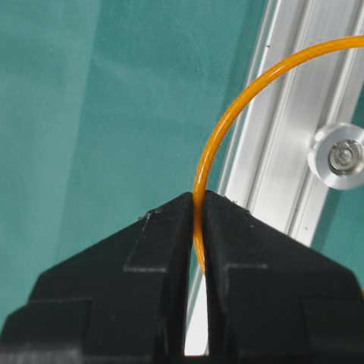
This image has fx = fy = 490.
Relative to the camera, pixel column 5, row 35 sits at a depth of 27.5 cm.
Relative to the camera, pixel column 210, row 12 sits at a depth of 27.9 cm.
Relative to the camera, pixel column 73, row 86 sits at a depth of 28.6 cm.
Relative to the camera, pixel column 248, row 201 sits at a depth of 28.6 cm.
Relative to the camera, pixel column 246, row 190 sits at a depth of 28.2 cm.
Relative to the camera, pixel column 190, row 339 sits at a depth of 31.5 cm.
